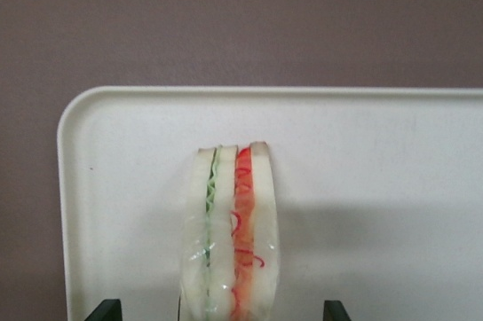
Locate a sandwich and estimate the distance from the camera (metres). If it isn't there, say "NOT_FOUND". -> (228, 270), 0.165 m
Tell me the horizontal and vertical moves to align the end effector with the tray at (391, 155). If it isn't there, say "NOT_FOUND". -> 0.107 m to the right, 0.067 m up.
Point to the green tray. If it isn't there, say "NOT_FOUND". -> NOT_FOUND
